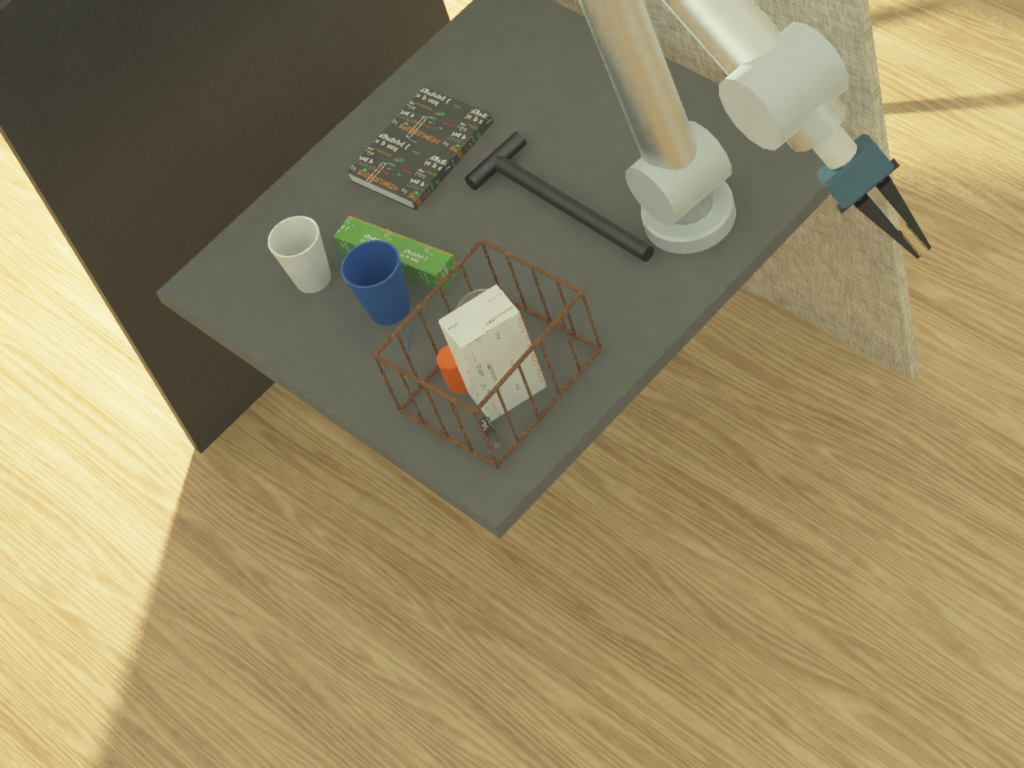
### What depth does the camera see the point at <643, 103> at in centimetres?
296 cm

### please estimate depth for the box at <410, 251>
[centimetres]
321 cm

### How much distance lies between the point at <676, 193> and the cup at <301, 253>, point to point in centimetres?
56 cm

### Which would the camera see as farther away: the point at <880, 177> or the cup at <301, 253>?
the cup at <301, 253>

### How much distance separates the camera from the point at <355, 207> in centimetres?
335 cm

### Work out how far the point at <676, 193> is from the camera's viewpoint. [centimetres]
304 cm

